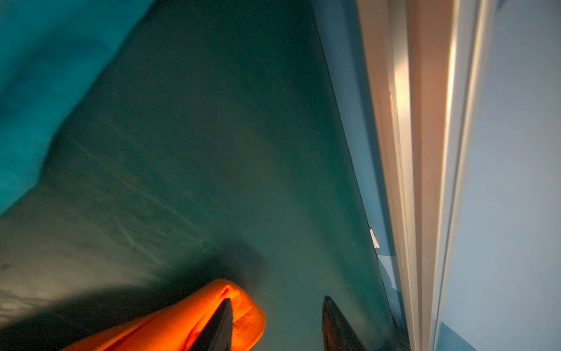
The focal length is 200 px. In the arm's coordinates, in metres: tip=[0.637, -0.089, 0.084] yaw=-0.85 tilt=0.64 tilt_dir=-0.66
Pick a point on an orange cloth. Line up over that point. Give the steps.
Orange cloth: pixel (168, 330)
Going straight down, the gripper lands at: (223, 232)
Error right in the image ≈ -0.045 m
Error up in the image ≈ -0.019 m
Image right, in the arm's axes = (cos(yaw), sin(yaw)) = (cos(-0.85), sin(-0.85)) = (0.660, -0.751)
Image up, in the arm's axes = (-sin(yaw), cos(yaw)) = (0.751, 0.660)
Move = error right · image right + error up · image up = -0.045 · (0.660, -0.751) + (-0.019) · (0.751, 0.660) = (-0.044, 0.021) m
New position = tip + move = (0.637, -0.089) + (-0.044, 0.021) = (0.593, -0.068) m
Distance to move = √((-0.044)² + 0.021²) = 0.049 m
Lined up to begin with (within 0.02 m)? 0.049 ≥ 0.02, so no
